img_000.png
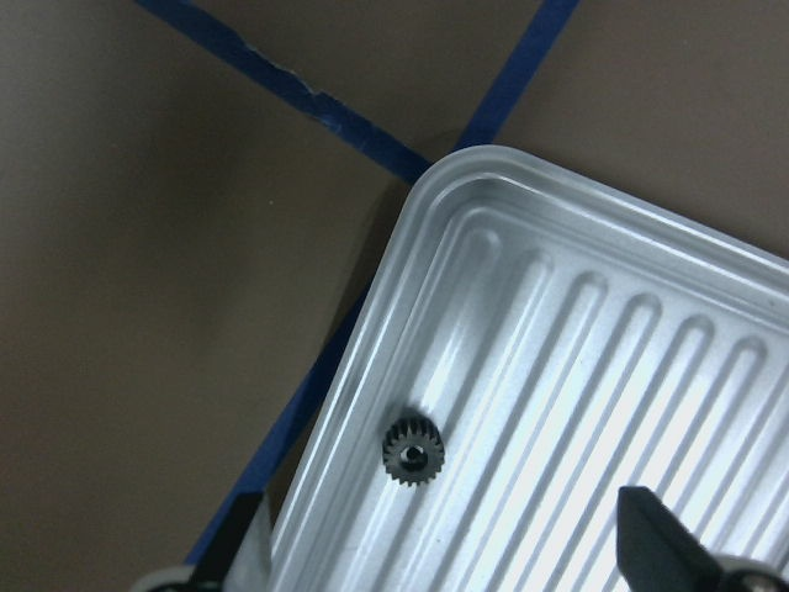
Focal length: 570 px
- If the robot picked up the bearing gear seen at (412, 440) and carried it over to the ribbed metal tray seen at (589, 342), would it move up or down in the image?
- Up.
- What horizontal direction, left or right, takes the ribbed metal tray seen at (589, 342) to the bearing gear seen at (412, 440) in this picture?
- Left.
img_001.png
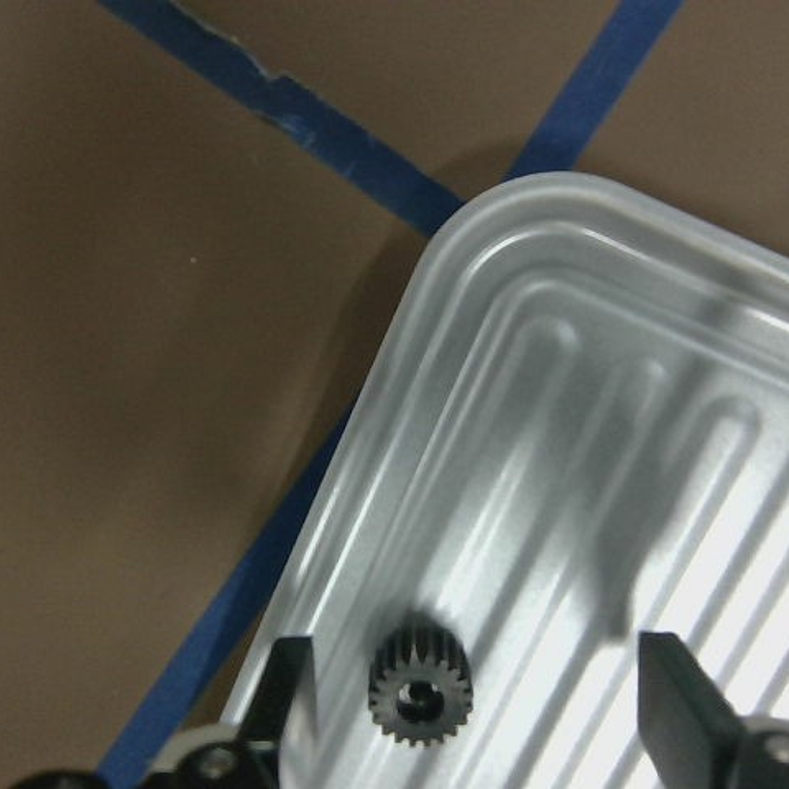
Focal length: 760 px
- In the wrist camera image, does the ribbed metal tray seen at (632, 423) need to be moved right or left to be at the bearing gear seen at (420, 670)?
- Left.
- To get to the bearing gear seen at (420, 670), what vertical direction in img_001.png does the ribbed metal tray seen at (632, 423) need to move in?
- Down.
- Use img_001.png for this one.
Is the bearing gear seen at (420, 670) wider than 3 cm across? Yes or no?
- No.
